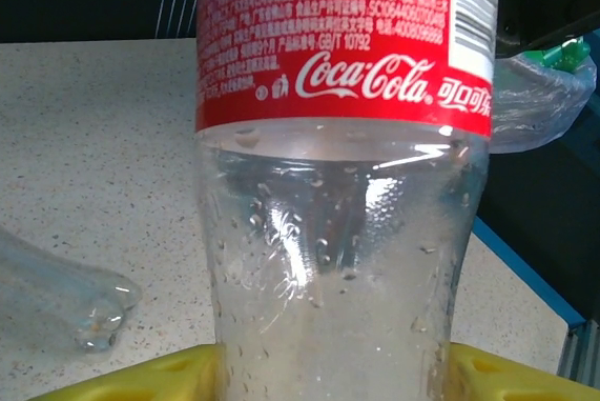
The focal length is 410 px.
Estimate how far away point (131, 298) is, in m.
0.333
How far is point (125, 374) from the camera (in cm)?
7.4
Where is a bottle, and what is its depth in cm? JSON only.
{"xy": [345, 91], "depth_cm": 6.5}
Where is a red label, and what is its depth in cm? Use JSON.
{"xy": [305, 41], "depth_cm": 6.5}
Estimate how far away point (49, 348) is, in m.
0.284
